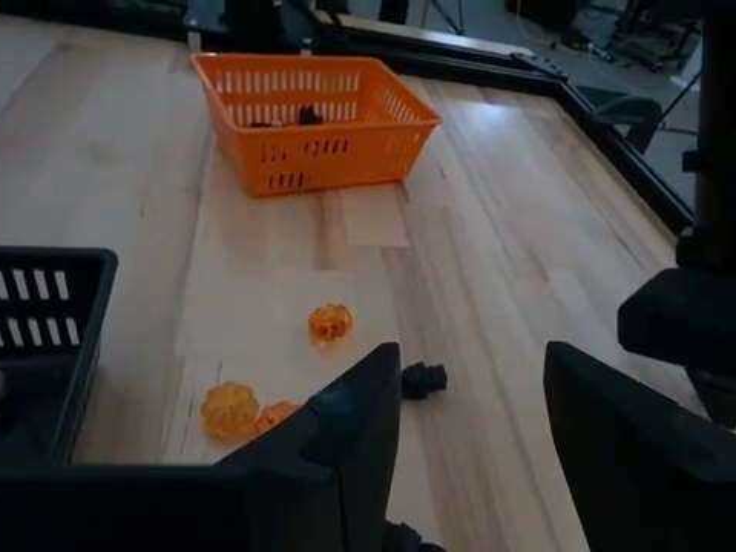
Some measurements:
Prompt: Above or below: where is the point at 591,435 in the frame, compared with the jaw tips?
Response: below

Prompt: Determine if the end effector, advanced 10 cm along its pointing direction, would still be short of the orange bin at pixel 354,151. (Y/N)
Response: Y

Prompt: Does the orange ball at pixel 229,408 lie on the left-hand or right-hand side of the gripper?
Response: left

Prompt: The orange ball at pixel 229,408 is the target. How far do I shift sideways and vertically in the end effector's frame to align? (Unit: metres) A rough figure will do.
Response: left 0.09, then down 0.07

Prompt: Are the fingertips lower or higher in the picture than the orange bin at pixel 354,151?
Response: lower

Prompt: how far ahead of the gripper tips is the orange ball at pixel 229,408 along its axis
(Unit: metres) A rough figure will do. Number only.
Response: 0.08

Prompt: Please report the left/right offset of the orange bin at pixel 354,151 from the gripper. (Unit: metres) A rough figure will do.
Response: left 0.06

